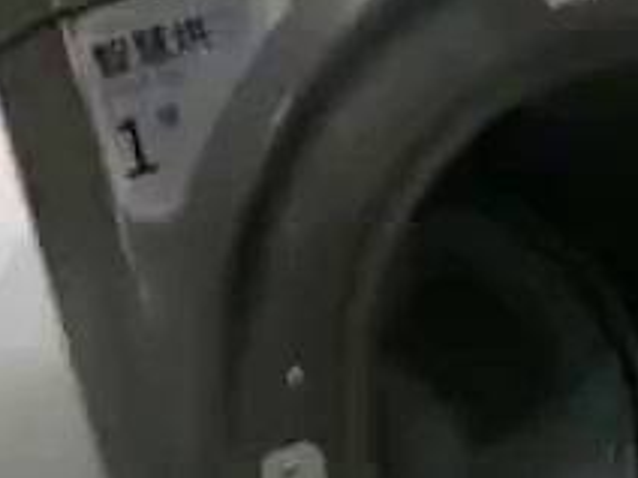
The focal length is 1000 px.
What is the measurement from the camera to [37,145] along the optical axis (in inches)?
22.84

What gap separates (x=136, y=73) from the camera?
57.2cm

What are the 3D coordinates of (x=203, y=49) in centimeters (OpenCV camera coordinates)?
(-6.7, -10.6, 57.2)

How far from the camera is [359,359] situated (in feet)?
1.823

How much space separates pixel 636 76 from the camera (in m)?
0.631

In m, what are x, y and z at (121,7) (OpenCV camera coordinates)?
(-0.114, -0.132, 0.573)

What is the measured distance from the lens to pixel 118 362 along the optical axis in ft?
1.821

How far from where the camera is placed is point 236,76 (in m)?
0.570

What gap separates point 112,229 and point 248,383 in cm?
11.6

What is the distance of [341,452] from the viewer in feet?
1.779

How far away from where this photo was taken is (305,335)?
55.5cm

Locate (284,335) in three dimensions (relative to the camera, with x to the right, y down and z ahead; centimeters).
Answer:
(-2.1, 5.4, 55.5)

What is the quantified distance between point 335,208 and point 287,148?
0.143ft

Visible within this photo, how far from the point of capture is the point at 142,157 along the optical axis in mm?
565
